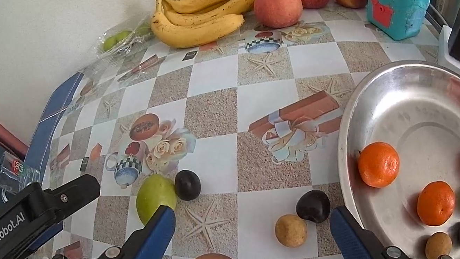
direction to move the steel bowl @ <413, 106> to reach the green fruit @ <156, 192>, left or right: left
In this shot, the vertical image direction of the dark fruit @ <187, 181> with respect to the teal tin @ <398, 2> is down.
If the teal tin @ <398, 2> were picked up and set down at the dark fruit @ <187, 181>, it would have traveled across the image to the left.
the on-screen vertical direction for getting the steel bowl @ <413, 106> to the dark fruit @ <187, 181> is down
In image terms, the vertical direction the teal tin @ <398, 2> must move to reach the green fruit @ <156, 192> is down.
